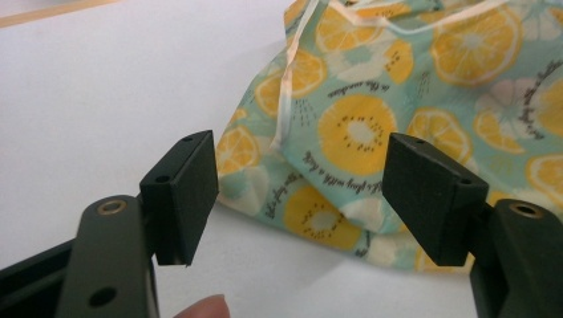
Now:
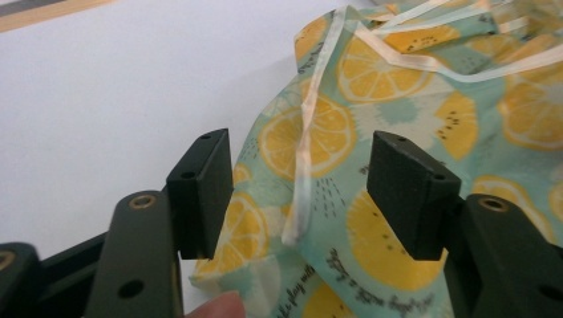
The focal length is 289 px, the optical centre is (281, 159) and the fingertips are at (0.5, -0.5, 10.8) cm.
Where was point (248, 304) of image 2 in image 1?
[242, 202]
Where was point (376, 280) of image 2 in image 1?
[338, 168]
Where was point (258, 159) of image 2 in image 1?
[253, 104]
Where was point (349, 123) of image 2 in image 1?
[322, 66]
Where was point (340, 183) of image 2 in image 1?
[313, 103]
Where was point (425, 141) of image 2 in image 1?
[376, 73]
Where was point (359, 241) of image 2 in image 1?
[326, 143]
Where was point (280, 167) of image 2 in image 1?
[271, 109]
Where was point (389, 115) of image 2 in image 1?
[352, 58]
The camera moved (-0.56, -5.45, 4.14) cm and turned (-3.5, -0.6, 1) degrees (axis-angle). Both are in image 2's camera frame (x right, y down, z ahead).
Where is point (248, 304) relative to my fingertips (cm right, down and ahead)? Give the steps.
In image 1: (242, 202)
Lens distortion: small
Without the rotation = (242, 202) rotated by (3.5, 0.6, -1) degrees = (246, 185)
Shift in y = 185 - 304 = -119 px
Pixels from centre = 185 - 159 = 26 px
Depth = (focal length * move down - pixels from centre * move ahead) / shift = (289 * (-5.45) - 26 * 4.14) / (-119) = (-1575.05 - 107.64) / (-119) = -1682.69 / (-119) = 14.1 cm
Right of the camera = (x - centre x) * depth / focal length = (248 - 281) * 14.1 / 289 = -1.6 cm
Down from the camera = (y - centre y) * depth / focal length = (304 - 159) * 14.1 / 289 = 7.1 cm
From the fingertips = (right, down, depth) - fingertips = (-1.6, 7.1, 14.1) - (0.5, -0.5, 10.8) = (-2.1, 7.6, 3.3) cm
Between the fingers? no
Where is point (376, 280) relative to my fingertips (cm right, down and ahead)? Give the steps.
In image 1: (338, 168)
Lens distortion: small
Without the rotation = (338, 168) rotated by (3.5, 0.6, -1) degrees = (341, 149)
Shift in y = 149 - 280 = -131 px
Pixels from centre = 149 - 159 = -10 px
Depth = (focal length * move down - pixels from centre * move ahead) / shift = (289 * (-5.45) - (-10) * 4.14) / (-131) = (-1575.05 - (-41.4)) / (-131) = -1533.65 / (-131) = 11.7 cm
Right of the camera = (x - centre x) * depth / focal length = (376 - 281) * 11.7 / 289 = 3.8 cm
Down from the camera = (y - centre y) * depth / focal length = (280 - 159) * 11.7 / 289 = 4.9 cm
From the fingertips = (right, down, depth) - fingertips = (3.8, 4.9, 11.7) - (0.5, -0.5, 10.8) = (3.3, 5.4, 0.9) cm
Between the fingers? no
